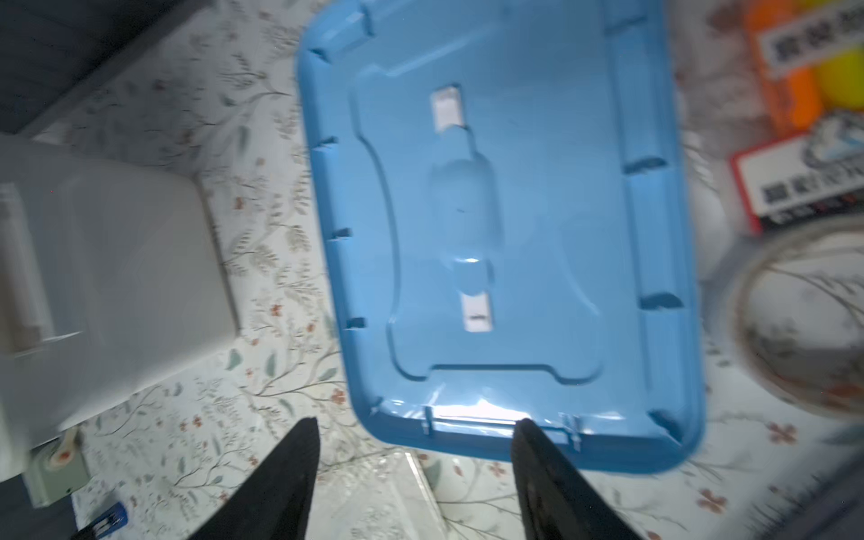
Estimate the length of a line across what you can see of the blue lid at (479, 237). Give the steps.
True size ≈ 25.1 cm
Endpoints: (324, 251), (690, 220)
Size in the image = √((690 − 324)² + (251 − 220)²) = 367 px
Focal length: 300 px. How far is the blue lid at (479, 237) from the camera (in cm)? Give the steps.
Distance from the camera = focal length × true size / size in the image = 300 × 25.1 / 367 = 20.5 cm
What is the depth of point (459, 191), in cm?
22.0
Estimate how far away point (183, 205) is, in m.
0.32
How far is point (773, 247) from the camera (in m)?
0.14
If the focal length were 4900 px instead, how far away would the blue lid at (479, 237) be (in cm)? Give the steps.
Distance from the camera = focal length × true size / size in the image = 4900 × 25.1 / 367 = 335.1 cm
